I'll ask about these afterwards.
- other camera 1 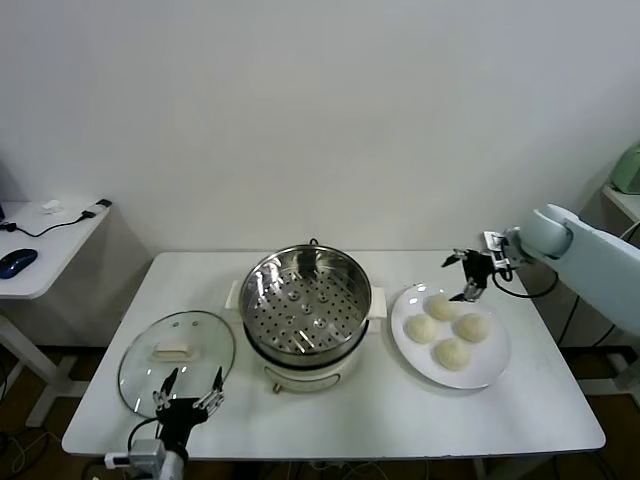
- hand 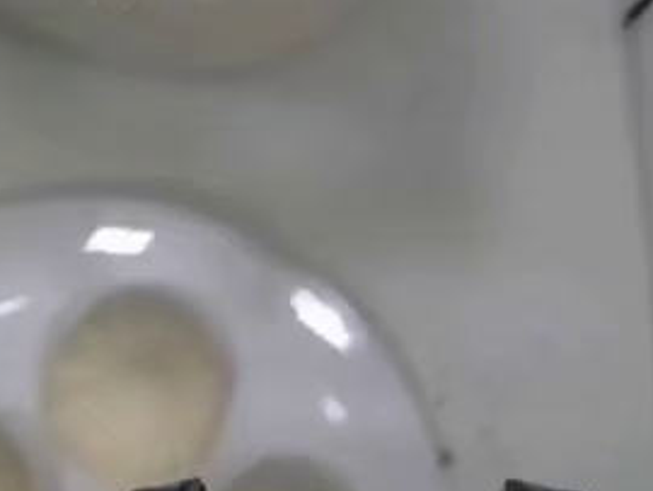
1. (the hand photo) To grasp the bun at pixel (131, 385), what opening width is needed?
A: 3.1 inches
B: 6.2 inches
A: 3.1 inches
